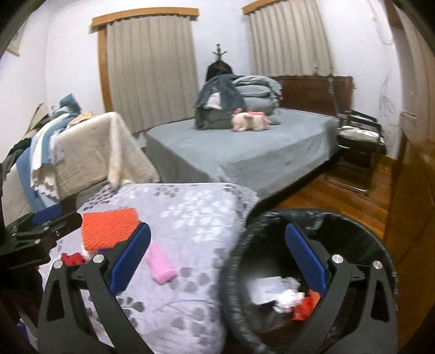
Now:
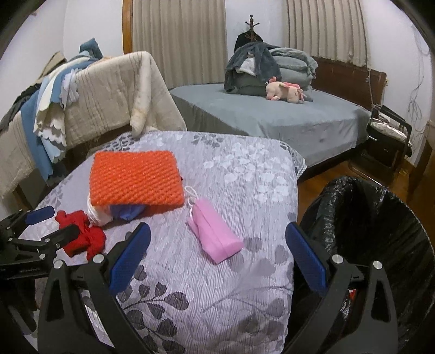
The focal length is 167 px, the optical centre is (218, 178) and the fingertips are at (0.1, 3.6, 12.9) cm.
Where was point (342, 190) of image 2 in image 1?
[263, 226]
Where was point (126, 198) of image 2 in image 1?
[106, 244]
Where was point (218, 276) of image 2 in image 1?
[162, 292]
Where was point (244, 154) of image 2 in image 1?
[193, 201]
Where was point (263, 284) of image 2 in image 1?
[189, 298]
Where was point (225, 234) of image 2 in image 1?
[164, 266]
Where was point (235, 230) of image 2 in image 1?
[175, 263]
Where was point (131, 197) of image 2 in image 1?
[109, 243]
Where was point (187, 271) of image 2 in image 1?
[145, 289]
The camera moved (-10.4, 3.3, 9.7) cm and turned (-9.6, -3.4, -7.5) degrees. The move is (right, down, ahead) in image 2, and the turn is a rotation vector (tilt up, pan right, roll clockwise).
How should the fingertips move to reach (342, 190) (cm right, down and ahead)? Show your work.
Match in image 1: (263, 226)
Lens distortion: too large to triangulate
Depth ≈ 21.2 cm
Right of the camera ≈ 19.8 cm
Down from the camera ≈ 2.0 cm
From the fingertips = (right, down, depth) - fingertips = (19.8, 2.0, 21.2) - (0.1, 3.6, 12.9) = (19.7, -1.6, 8.3) cm
Between the fingers? no
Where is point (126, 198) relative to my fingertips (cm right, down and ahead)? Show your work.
Match in image 1: (106, 244)
Lens distortion: too large to triangulate
Depth ≈ 19.9 cm
Right of the camera ≈ -12.3 cm
Down from the camera ≈ 2.7 cm
From the fingertips = (right, down, depth) - fingertips = (-12.3, 2.7, 19.9) - (0.1, 3.6, 12.9) = (-12.4, -0.9, 7.0) cm
Between the fingers? no
